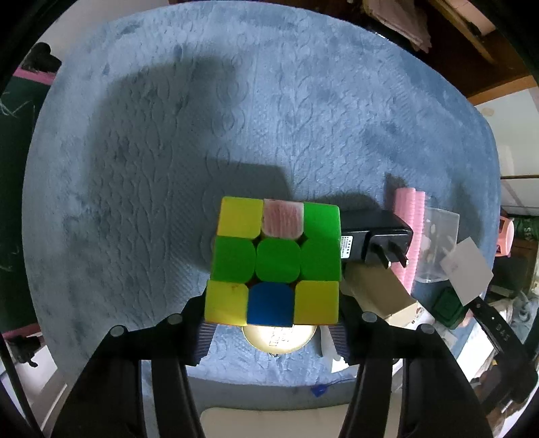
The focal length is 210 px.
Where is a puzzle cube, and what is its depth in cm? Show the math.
Location: (275, 261)
Opposite edges: (213, 259), (340, 268)
Size in pixels = sqrt((340 - 213)^2 + (268 - 259)^2) = 127 px
True size: about 5.2 cm
Depth = focal length * true size / size in pixels = 210 * 5.2 / 127 = 8.6 cm
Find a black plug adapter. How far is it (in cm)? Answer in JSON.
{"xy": [372, 241], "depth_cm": 10.7}
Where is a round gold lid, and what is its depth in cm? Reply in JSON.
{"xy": [279, 339], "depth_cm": 12.7}
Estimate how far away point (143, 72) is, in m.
0.110
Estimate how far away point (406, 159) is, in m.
0.140
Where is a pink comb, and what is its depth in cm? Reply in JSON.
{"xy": [419, 219], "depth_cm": 12.5}
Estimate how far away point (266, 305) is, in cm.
7.7
